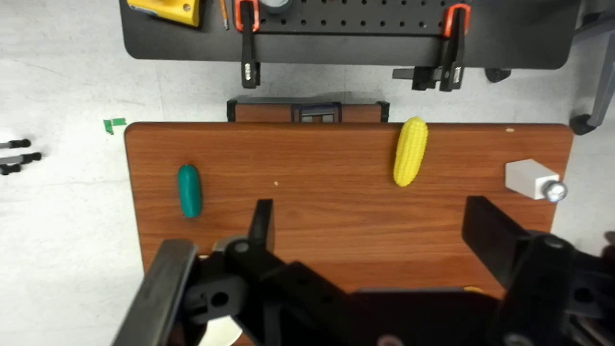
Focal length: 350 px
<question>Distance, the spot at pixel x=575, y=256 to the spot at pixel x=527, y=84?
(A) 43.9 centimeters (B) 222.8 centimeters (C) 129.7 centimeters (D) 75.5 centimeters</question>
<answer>(C)</answer>
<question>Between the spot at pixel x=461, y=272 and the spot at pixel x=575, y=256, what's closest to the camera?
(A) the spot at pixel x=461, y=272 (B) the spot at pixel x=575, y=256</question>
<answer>(B)</answer>
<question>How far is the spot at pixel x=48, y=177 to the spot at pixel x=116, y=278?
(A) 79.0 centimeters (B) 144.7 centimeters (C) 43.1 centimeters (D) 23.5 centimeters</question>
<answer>(C)</answer>
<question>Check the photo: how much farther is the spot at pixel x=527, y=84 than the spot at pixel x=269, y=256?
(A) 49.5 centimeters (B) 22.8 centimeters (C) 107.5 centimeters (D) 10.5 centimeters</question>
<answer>(C)</answer>
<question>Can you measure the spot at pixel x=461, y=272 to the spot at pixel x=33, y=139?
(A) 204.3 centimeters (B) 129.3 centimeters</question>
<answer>(B)</answer>
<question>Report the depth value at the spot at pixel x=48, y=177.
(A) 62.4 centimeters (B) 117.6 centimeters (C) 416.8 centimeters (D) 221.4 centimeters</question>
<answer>(B)</answer>
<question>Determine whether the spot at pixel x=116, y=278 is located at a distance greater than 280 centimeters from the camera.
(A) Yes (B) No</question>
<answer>(B)</answer>
